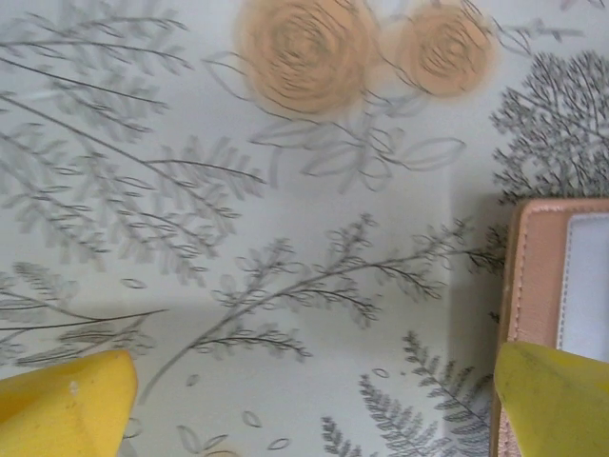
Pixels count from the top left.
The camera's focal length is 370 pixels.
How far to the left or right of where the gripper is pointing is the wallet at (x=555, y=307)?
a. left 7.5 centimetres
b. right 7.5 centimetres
b. right 7.5 centimetres
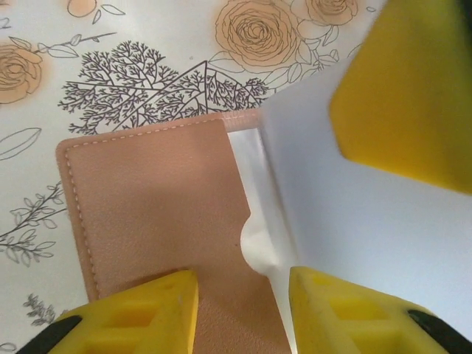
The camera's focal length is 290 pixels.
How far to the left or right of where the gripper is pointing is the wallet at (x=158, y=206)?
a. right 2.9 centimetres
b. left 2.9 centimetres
b. left 2.9 centimetres
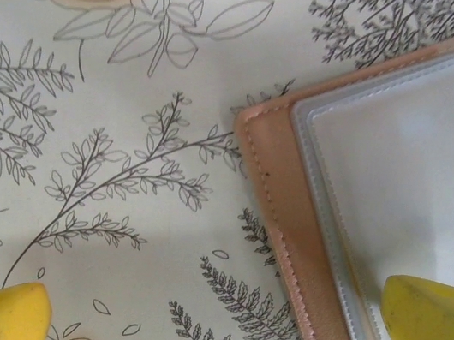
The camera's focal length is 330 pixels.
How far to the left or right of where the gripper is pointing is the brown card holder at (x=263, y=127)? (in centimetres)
right 1.4 centimetres
